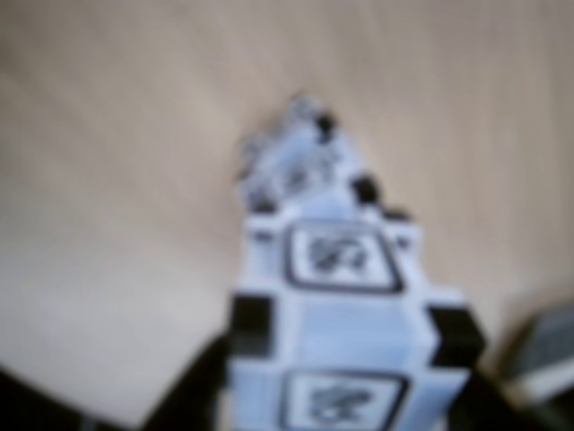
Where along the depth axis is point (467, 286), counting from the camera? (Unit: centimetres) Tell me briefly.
In camera coordinates, point (467, 286) has a depth of 19.8 cm.
